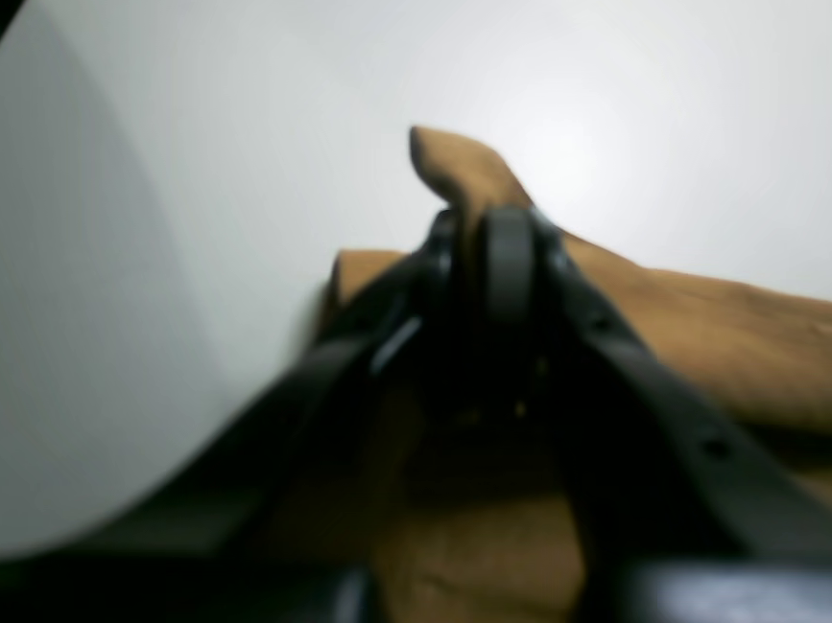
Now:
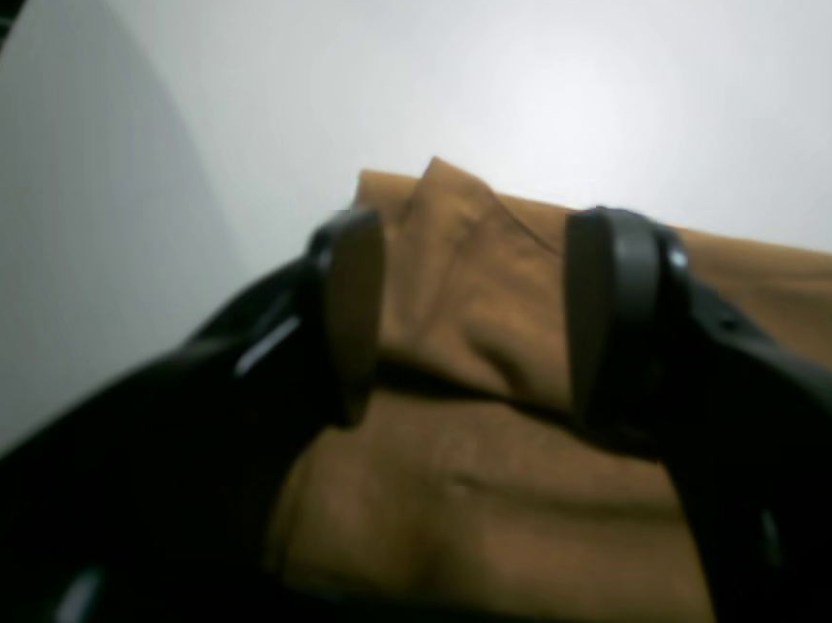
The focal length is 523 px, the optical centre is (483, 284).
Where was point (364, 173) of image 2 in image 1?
[342, 253]
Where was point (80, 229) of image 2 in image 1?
[41, 307]
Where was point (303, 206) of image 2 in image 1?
[277, 285]
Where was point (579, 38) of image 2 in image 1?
[566, 110]
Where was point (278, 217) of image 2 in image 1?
[250, 296]
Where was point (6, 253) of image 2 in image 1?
out of view
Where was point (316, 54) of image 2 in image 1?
[296, 122]
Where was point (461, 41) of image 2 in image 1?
[446, 111]
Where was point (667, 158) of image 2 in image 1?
[652, 238]
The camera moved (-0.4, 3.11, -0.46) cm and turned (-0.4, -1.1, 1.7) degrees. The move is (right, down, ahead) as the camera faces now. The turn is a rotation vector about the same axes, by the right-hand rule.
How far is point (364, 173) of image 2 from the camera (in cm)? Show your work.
Same point in image 1: (342, 253)
Lens distortion: small
With the camera's turn undone = (342, 253) rotated by (0.4, 1.1, -1.7) degrees = (352, 254)
Disparity in y = 254 - 173 = 81 px
Pixels from centre = 254 - 284 = -30 px
Depth = (focal length * move down - pixels from centre * move ahead) / disparity = (523 * 3.11 - (-30) * (-0.46)) / 81 = (1626.53 - 13.8) / 81 = 1612.73 / 81 = 19.9 cm
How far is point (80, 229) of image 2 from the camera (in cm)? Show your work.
Same point in image 1: (41, 307)
Lens distortion: small
With the camera's turn undone = (41, 307) rotated by (0.4, 1.1, -1.7) degrees = (59, 316)
Disparity in y = 316 - 229 = 87 px
Pixels from centre = 316 - 284 = 32 px
Depth = (focal length * move down - pixels from centre * move ahead) / disparity = (523 * 3.11 - 32 * (-0.46)) / 87 = (1626.53 - (-14.72)) / 87 = 1641.25 / 87 = 18.9 cm
